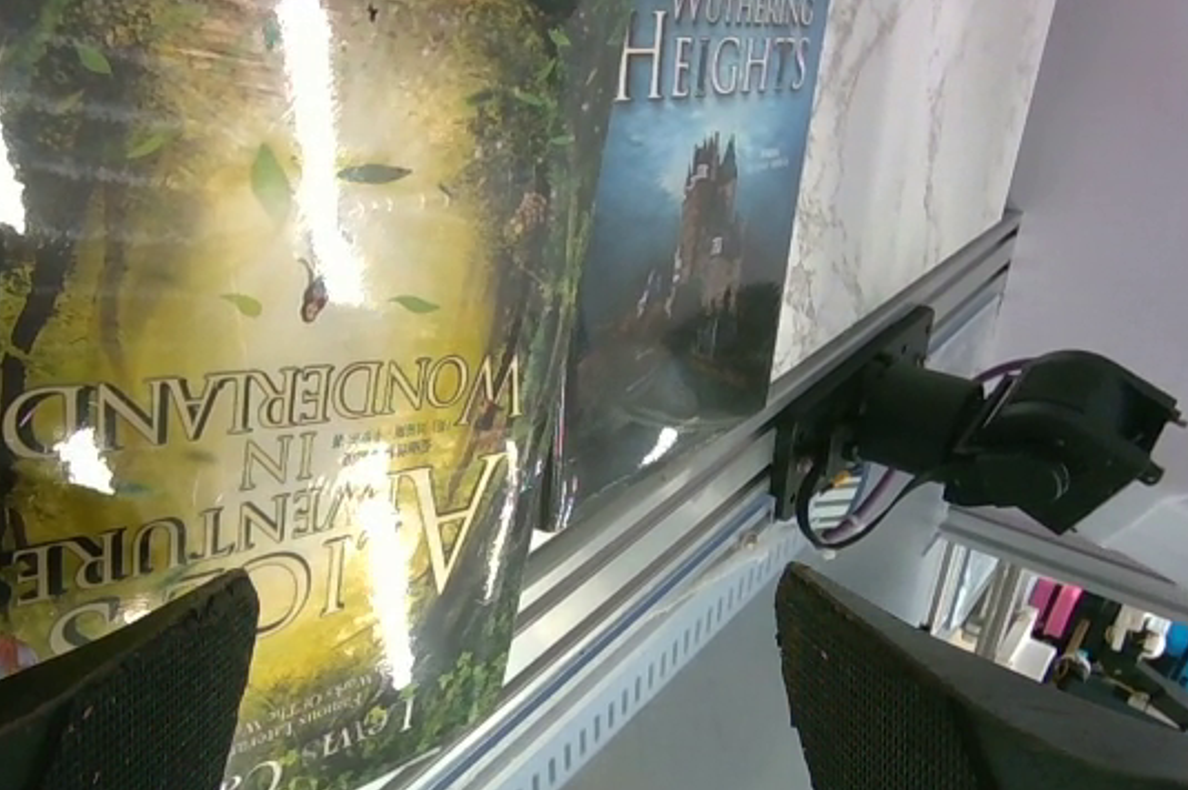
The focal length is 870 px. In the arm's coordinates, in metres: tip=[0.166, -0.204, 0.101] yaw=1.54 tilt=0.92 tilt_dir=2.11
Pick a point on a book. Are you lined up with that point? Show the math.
Book: pixel (203, 214)
Going straight down, the gripper lands at: (345, 501)
Offset right in the picture ≈ -0.024 m
Offset up in the picture ≈ 0.060 m
Picture right, in the arm's axes = (cos(yaw), sin(yaw)) = (cos(1.54), sin(1.54)) = (0.031, 1.000)
Picture up, in the arm's axes = (-sin(yaw), cos(yaw)) = (-1.000, 0.031)
Move = offset right * picture right + offset up * picture up = -0.024 * (0.031, 1.000) + 0.060 * (-1.000, 0.031) = (-0.061, -0.022) m
New position = tip + move = (0.166, -0.204) + (-0.061, -0.022) = (0.105, -0.226) m
Distance to move = sqrt((-0.061)^2 + (-0.022)^2) = 0.065 m
Lined up (within 0.02 m)? 0.065 >= 0.02, so no
